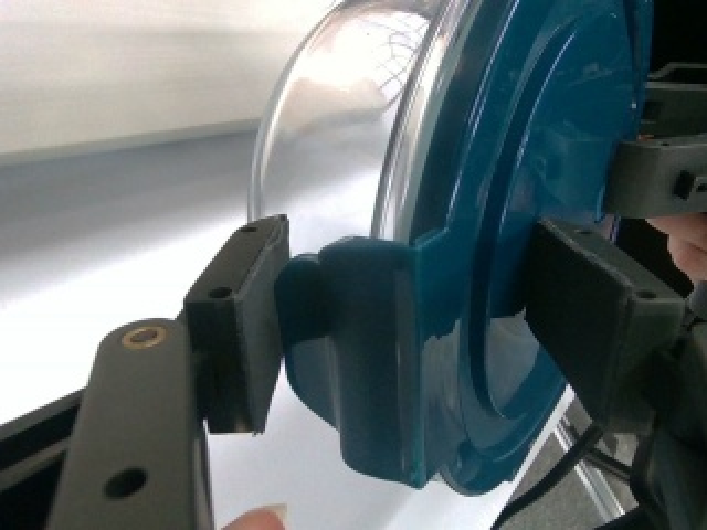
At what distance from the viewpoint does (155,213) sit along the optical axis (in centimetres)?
25.3

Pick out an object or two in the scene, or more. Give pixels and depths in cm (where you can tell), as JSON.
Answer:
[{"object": "teal lid", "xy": [529, 166], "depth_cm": 10.1}, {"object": "clear bowl", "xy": [343, 100]}]

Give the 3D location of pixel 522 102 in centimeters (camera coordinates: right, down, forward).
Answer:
(3.3, -3.2, 9.2)

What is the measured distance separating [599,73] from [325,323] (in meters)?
0.095

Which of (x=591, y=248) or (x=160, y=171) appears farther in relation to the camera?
(x=160, y=171)

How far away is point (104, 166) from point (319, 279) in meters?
0.201

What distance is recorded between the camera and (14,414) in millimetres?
187

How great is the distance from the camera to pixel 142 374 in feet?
0.220

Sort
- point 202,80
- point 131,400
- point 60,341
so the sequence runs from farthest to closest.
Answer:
point 202,80 > point 60,341 > point 131,400

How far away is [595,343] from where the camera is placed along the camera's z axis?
0.083 m

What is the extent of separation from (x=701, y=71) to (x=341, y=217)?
19.6cm

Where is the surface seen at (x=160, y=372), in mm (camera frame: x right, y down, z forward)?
(-27, 15, 68)

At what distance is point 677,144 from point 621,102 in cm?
2.0

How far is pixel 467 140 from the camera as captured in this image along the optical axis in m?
0.084

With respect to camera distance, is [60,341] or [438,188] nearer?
[438,188]

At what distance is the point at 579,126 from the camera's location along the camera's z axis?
4.66 inches

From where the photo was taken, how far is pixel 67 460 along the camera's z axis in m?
0.055

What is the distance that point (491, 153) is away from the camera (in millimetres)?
90
